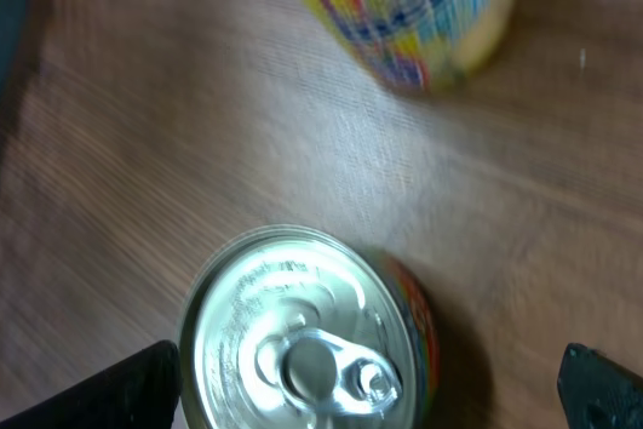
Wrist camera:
- Please estimate how far the tuna can at x=308, y=347 lies ahead of the gripper tips along its pointing axis. Tell me briefly.
- 0.4 in more.
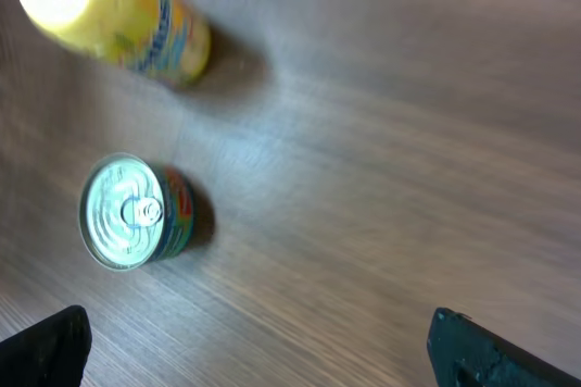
- Please estimate how far the can at x=136, y=201 lies ahead of the gripper tips along its pointing axis. Tell me briefly.
- 5.1 in more.
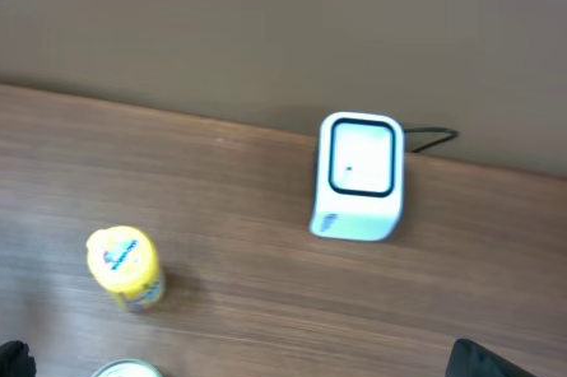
- Please estimate how far the small box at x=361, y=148 lies ahead of the gripper tips along its pointing axis. Tell me briefly.
- 14.1 in more.
